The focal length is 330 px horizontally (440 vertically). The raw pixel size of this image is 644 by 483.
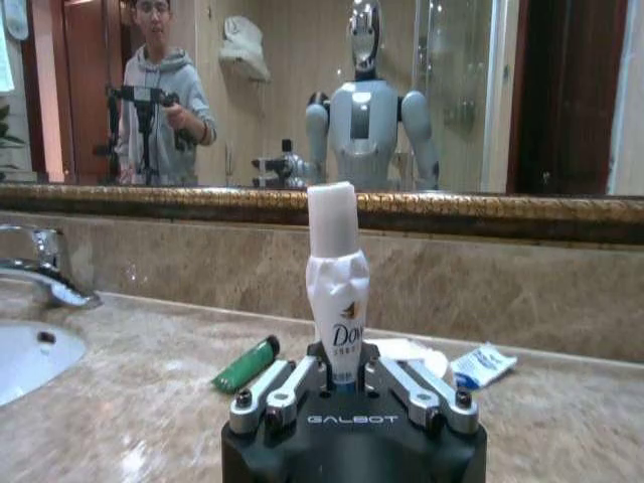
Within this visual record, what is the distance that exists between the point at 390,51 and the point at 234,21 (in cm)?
101.0

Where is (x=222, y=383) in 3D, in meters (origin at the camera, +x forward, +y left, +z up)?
(0.414, 0.127, -0.129)

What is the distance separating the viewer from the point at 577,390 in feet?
1.331

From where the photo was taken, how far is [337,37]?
7.849ft

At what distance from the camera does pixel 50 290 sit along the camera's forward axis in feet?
2.078

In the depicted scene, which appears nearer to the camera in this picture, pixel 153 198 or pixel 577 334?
pixel 577 334

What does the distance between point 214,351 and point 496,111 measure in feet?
5.567

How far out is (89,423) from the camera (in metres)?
0.360

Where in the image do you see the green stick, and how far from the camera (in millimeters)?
(247,365), 433 millimeters

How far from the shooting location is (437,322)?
52.7 centimetres

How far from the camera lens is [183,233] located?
0.649m

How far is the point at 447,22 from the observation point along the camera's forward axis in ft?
6.104

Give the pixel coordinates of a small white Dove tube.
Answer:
(337, 292)

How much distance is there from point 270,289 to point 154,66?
122.3cm

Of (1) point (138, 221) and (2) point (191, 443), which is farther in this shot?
(1) point (138, 221)

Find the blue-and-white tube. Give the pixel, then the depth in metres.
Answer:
(482,365), 0.442 metres

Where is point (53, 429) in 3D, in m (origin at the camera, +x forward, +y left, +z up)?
(0.352, 0.291, -0.146)

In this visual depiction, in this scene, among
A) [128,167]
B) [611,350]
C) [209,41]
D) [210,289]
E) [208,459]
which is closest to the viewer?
[208,459]

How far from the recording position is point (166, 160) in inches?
55.82

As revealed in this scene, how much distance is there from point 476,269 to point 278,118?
224.3 cm
